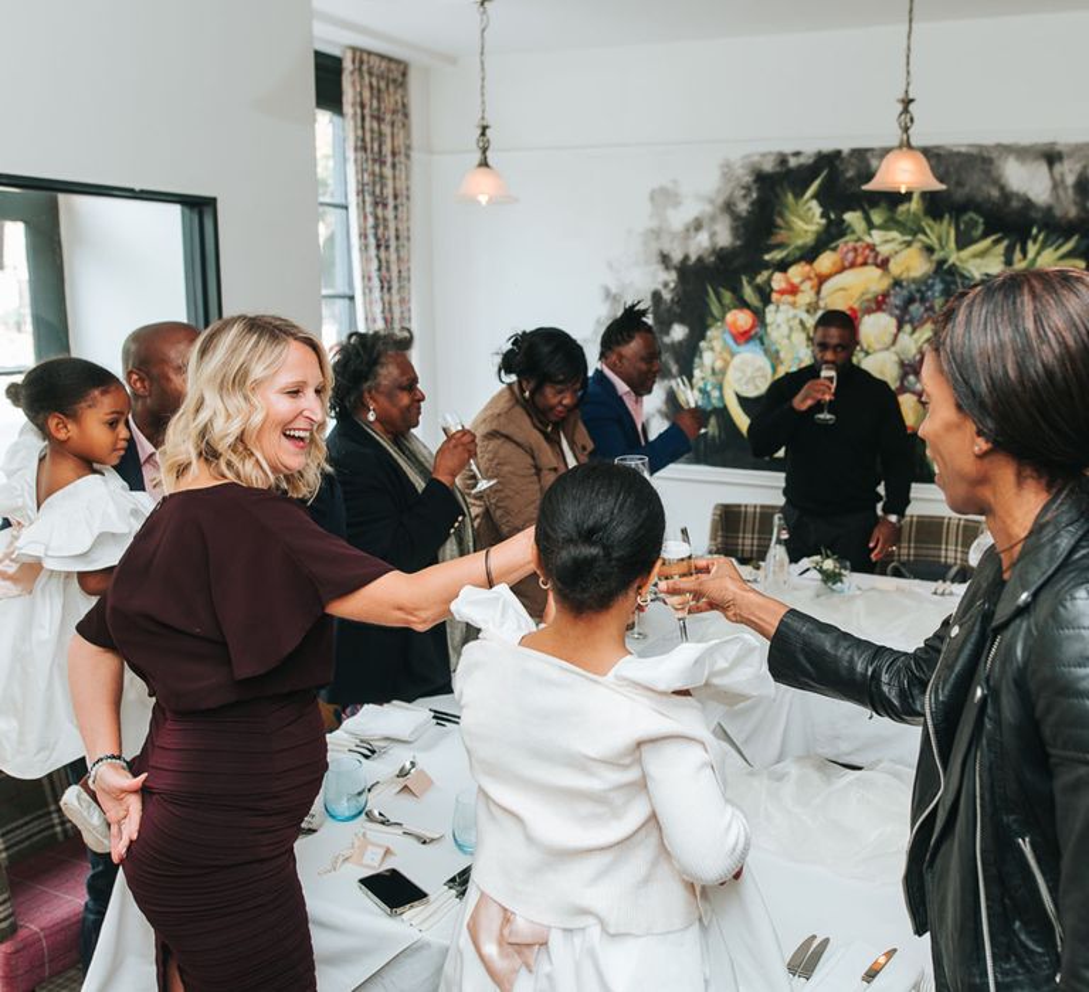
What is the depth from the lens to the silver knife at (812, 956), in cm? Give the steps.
Opposite edges: (824, 937), (802, 978)
Physical size across the line of sight ≈ 7.4 cm
Size in pixels = √((824 - 802)² + (978 - 937)²) = 47 px
Focal length ≈ 1060 px
Depth = focal length × physical size / size in pixels = 1060 × 7.4 / 47 = 166.9 cm
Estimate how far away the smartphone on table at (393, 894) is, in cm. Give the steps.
Opposite edges: (358, 881), (428, 901)
Physical size across the line of sight ≈ 12.4 cm
Size in pixels = √((428 - 358)² + (901 - 881)²) = 73 px
Depth = focal length × physical size / size in pixels = 1060 × 12.4 / 73 = 180.1 cm
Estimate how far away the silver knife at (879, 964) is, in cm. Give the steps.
Opposite edges: (895, 947), (863, 984)
Physical size across the line of sight ≈ 7.5 cm
Size in pixels = √((895 - 863)² + (984 - 947)²) = 49 px
Depth = focal length × physical size / size in pixels = 1060 × 7.5 / 49 = 162.2 cm
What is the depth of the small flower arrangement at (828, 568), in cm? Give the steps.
Opposite edges: (821, 552), (845, 588)
Physical size across the line of sight ≈ 15.3 cm
Size in pixels = √((845 - 821)² + (588 - 552)²) = 43 px
Depth = focal length × physical size / size in pixels = 1060 × 15.3 / 43 = 377.2 cm
